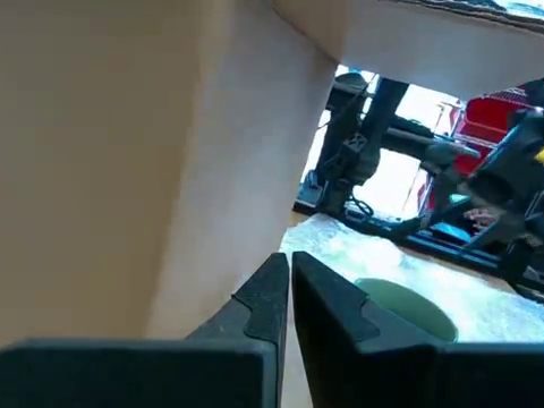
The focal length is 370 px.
delta depth the spot at (341, 234) vs the spot at (236, 353)? No need to be exact.
Answer:
60 cm
nearer the camera? the spot at (506, 150) or the spot at (62, 168)
Answer:
the spot at (62, 168)
Distance of the spot at (19, 329) from the lens? No need to be exact.
Answer:
21 cm
Is the spot at (528, 291) more than 30 cm from where the picture was taken? Return a boolean.
Answer:
true
What's the distance to the spot at (366, 215) from the camera position? No need to be exact.
Answer:
73 cm
